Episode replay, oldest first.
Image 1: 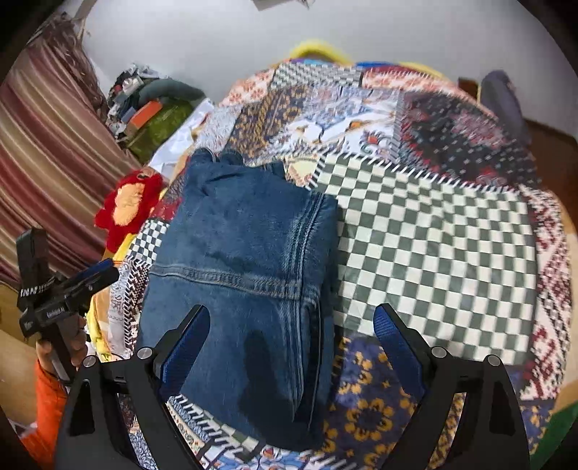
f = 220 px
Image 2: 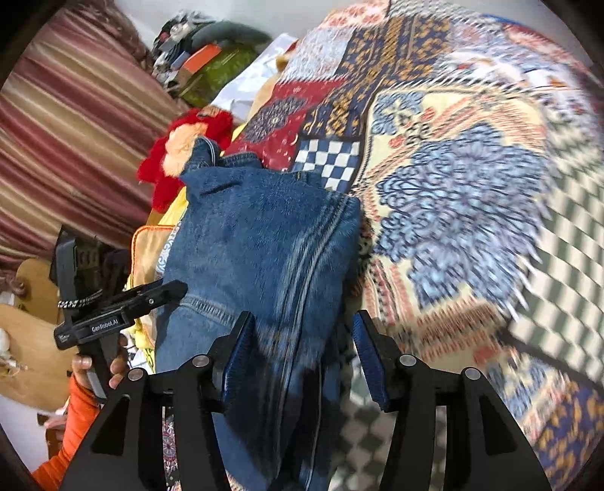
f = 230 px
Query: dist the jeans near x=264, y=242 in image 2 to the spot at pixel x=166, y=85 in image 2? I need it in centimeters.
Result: 168.1 cm
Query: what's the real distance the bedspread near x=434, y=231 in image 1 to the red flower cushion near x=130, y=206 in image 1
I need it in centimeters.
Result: 73.2 cm
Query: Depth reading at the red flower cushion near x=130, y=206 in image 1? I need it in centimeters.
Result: 54.1 cm
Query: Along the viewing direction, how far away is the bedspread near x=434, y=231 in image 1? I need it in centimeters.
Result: 18.9 cm
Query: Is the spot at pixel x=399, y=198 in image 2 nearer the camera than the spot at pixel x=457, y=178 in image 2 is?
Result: no
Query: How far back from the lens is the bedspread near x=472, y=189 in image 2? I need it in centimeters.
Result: 11.4 cm
